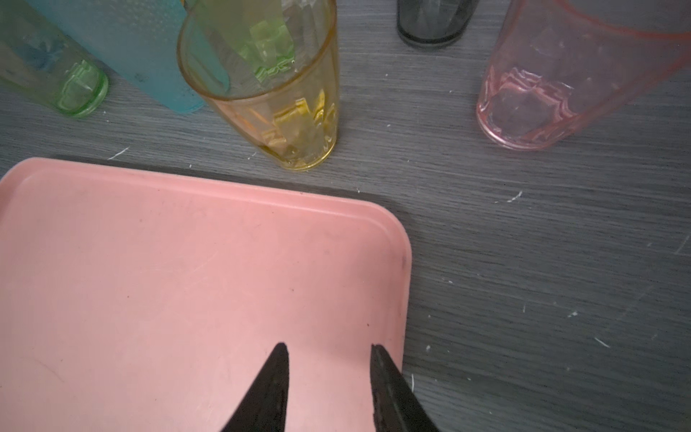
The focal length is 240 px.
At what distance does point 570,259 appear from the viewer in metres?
0.149

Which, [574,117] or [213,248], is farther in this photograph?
[213,248]

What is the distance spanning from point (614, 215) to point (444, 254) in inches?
4.15

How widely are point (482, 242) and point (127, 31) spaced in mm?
262

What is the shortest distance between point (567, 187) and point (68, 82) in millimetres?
430

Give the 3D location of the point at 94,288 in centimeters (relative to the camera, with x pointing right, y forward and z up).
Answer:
(-19.4, 19.7, -5.5)

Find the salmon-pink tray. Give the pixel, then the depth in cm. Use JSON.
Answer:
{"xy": [150, 280], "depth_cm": 19.1}

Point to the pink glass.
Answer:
[560, 93]

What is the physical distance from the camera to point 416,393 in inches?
5.68

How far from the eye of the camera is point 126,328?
7.24 inches

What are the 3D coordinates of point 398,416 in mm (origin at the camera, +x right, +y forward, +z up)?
(17, 61, -47)

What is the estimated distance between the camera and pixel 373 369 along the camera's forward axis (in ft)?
0.296

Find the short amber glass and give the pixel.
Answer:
(284,111)

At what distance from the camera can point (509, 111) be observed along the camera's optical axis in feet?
0.484

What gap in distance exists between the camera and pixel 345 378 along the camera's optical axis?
0.151 metres

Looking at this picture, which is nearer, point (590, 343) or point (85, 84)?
point (590, 343)

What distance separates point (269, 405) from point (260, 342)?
0.366 ft

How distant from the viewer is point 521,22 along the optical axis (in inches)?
4.43

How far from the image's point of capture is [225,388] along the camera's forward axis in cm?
16.1

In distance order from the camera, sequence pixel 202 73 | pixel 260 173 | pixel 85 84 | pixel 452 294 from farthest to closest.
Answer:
pixel 85 84, pixel 260 173, pixel 452 294, pixel 202 73
